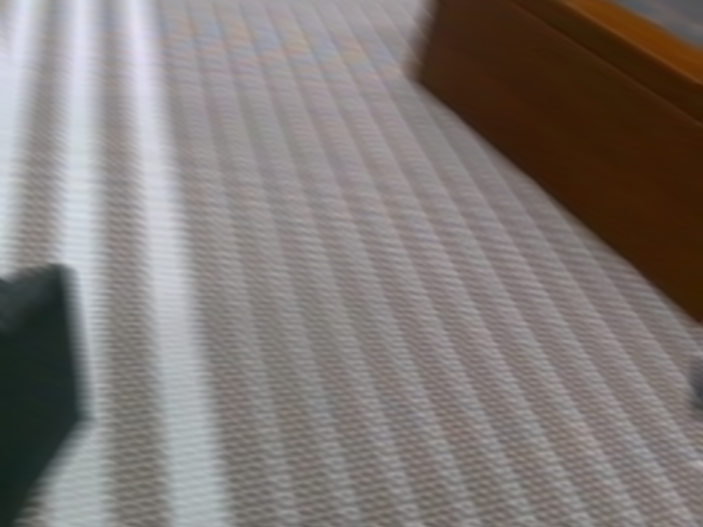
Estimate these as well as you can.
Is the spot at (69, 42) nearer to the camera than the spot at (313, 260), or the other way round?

It looks like the spot at (313, 260) is nearer.

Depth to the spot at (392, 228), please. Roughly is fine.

Close to 21 cm.

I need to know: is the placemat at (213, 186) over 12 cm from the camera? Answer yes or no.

Yes

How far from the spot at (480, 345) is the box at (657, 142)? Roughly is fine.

About 9 cm apart.

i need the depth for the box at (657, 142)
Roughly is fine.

It's about 20 cm away.

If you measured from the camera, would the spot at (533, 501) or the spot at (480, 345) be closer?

The spot at (533, 501).

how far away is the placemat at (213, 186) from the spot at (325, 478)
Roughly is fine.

It's about 10 cm.

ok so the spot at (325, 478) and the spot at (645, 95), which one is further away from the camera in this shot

Farther: the spot at (645, 95)

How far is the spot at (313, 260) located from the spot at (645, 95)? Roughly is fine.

It's about 11 cm.

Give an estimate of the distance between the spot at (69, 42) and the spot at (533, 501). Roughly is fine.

About 24 cm.

